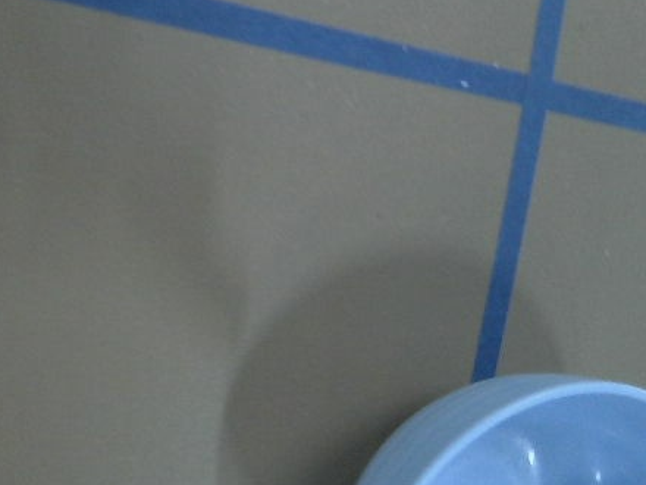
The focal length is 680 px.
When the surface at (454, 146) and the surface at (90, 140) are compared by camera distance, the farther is the surface at (454, 146).
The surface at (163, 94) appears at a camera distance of 21.1 cm.
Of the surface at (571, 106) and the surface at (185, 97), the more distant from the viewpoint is the surface at (571, 106).
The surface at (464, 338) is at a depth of 26.9 cm.
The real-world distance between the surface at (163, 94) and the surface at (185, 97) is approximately 0.7 cm.
